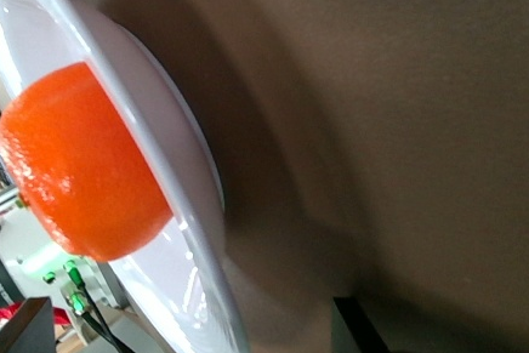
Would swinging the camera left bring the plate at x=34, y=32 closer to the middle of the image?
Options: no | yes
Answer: yes
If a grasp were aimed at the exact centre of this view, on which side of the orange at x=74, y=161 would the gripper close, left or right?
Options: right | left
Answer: right
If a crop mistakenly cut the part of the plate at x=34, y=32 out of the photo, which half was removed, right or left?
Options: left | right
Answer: left
